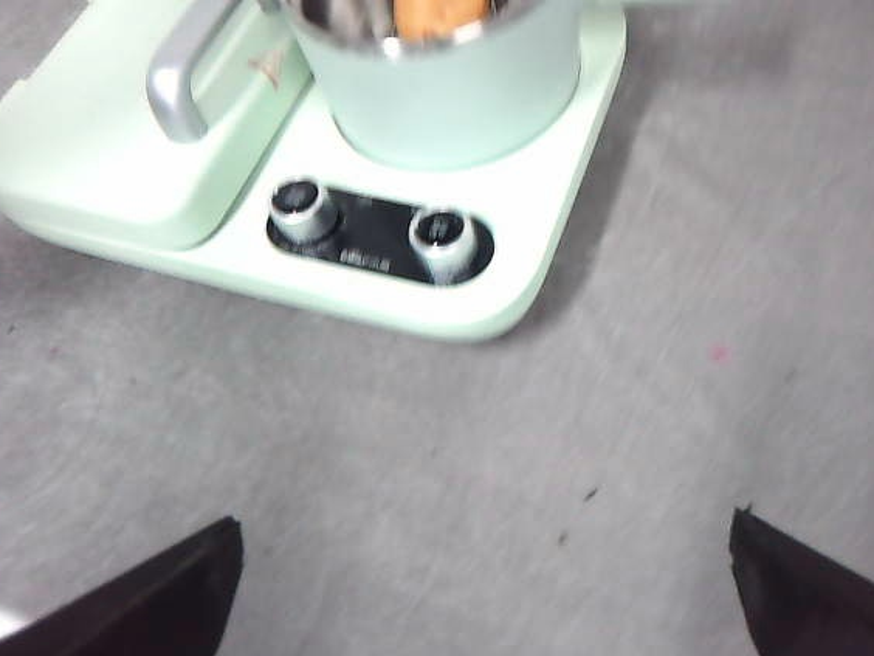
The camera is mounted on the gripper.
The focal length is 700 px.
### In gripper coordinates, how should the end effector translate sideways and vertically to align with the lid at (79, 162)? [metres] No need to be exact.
Left: 0.23 metres, then up: 0.04 metres.

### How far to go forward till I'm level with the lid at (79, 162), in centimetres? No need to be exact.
31 centimetres.

